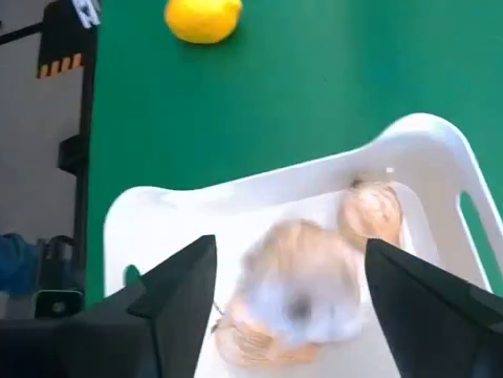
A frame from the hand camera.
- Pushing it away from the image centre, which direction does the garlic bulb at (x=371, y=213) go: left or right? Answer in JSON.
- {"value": "right"}
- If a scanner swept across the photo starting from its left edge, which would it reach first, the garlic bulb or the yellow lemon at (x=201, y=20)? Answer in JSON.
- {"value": "the yellow lemon"}
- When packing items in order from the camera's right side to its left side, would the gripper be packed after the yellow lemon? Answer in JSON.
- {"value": "no"}
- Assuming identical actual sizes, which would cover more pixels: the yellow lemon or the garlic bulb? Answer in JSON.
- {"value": "the garlic bulb"}
